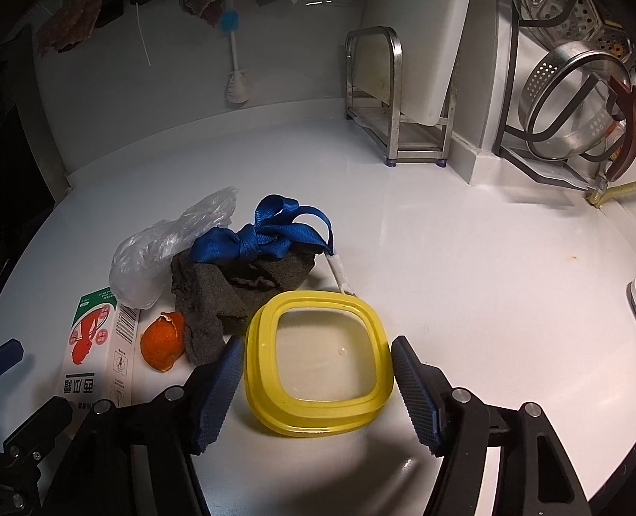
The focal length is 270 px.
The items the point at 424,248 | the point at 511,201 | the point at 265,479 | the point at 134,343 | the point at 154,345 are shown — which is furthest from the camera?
the point at 511,201

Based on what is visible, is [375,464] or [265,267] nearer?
[375,464]

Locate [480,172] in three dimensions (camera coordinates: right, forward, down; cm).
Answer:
(18.4, 25.0, -10.2)

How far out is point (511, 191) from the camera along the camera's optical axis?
0.845 ft

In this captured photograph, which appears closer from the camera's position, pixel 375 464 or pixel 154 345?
pixel 375 464

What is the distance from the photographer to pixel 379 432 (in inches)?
4.16

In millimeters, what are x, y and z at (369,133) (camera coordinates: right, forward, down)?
(71, 338, -176)

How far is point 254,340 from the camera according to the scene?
0.329 feet

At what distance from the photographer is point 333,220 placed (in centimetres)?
22.1

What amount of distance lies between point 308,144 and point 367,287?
0.260 meters

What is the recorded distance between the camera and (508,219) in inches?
8.61

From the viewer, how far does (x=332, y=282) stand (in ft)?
0.571

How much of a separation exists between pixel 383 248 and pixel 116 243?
10.71 inches

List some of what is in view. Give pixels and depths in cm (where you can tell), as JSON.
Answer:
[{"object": "brush", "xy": [234, 82], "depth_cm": 37.0}, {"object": "blue strap", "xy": [265, 236], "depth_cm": 14.2}, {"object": "colander", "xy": [543, 79]}, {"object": "cloth", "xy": [230, 288], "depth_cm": 12.0}, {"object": "yellow-rimmed lid", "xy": [317, 296], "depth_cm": 12.4}, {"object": "steel rack", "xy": [385, 95]}]

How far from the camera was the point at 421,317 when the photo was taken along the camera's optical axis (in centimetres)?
15.0

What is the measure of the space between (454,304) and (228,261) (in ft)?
0.463

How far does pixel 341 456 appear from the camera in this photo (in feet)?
0.323

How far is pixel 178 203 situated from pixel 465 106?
353mm
